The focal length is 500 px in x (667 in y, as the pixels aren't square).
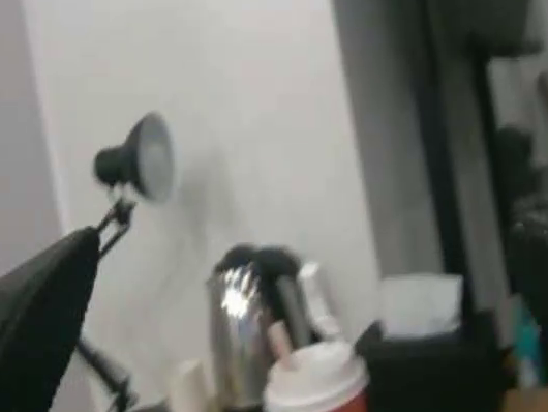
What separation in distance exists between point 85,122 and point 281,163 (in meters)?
0.56

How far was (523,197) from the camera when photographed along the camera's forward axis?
1.79m

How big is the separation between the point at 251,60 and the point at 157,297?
0.49 meters

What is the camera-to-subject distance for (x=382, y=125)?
3.076 ft

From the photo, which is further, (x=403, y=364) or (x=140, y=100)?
(x=140, y=100)

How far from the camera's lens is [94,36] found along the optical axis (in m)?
1.16

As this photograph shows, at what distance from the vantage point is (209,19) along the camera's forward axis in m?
0.98

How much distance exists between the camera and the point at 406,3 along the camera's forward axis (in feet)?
2.91

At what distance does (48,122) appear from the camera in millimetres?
1298

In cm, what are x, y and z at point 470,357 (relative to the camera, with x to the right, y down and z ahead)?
(26.6, 15.4, 68.7)

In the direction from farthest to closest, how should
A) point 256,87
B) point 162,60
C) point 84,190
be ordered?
point 84,190 > point 162,60 > point 256,87

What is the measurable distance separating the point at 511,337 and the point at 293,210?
51.1 cm

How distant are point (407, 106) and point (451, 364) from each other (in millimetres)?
453

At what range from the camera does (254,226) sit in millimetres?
994

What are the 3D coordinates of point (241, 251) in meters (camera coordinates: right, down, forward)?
(-0.059, 0.061, 0.904)

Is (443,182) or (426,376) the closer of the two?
(426,376)

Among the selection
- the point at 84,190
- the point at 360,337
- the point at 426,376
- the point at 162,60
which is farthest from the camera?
the point at 84,190

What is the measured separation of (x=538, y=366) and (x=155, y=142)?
2.641 ft

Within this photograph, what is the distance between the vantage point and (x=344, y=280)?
0.91 metres

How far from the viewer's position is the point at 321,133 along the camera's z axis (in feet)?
2.92

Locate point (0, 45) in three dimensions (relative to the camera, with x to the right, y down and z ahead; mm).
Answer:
(-702, -309, 1249)

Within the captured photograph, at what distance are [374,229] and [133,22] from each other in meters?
0.63

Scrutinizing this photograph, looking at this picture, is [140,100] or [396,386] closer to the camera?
[396,386]
